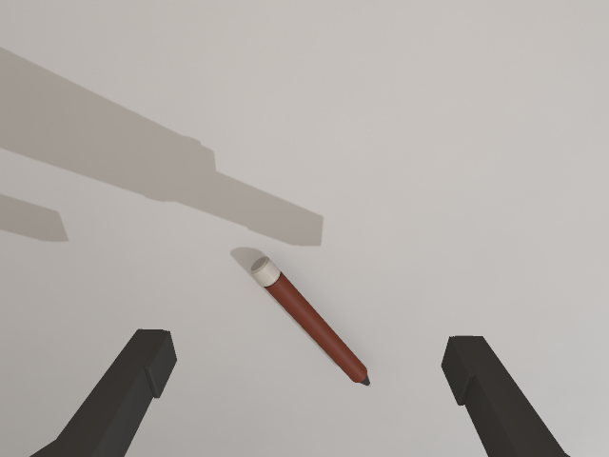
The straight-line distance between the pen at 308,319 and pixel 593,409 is 20.0 cm.
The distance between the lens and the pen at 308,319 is 15.5 cm.
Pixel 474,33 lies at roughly 10.5 cm from the camera.
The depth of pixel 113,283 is 16.0 cm.
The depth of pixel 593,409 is 20.0 cm.
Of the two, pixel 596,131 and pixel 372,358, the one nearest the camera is pixel 596,131.
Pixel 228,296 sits 16.2 cm from the camera.
